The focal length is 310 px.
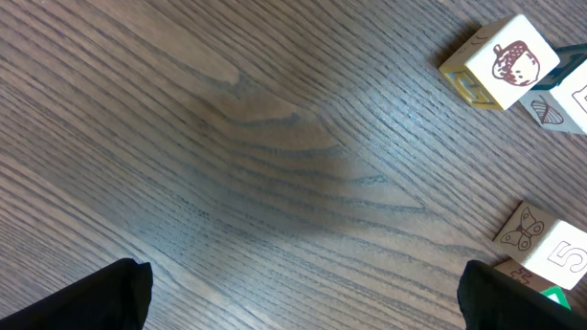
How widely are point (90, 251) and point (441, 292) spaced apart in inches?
9.01

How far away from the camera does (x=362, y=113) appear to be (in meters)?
0.176

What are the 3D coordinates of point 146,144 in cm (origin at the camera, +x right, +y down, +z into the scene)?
(-8.6, -1.2, 18.2)

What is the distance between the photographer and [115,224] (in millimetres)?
194

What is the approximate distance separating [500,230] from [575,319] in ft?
0.481

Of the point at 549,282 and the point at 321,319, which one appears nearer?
the point at 549,282

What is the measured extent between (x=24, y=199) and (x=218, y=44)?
0.511 feet

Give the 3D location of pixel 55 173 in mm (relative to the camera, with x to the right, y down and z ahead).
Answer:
(-145, 5, 188)

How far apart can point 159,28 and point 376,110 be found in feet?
0.418

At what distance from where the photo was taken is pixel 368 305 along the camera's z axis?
20.2 centimetres

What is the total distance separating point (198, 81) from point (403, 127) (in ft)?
0.388

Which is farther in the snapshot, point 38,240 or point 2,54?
point 38,240

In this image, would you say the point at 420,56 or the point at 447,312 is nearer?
the point at 420,56

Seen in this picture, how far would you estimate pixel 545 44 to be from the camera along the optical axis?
137mm

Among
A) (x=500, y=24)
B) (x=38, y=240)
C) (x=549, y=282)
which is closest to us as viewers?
(x=500, y=24)

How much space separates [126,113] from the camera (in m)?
0.179

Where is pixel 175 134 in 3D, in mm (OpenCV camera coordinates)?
(-68, -18, 181)

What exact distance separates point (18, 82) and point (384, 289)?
0.252 m

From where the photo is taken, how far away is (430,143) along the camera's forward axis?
178 mm

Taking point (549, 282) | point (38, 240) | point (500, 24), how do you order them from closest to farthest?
point (500, 24) → point (549, 282) → point (38, 240)

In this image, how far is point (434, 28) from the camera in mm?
165

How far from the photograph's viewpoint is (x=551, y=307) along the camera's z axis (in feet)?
0.211

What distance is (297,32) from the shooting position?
6.59 inches
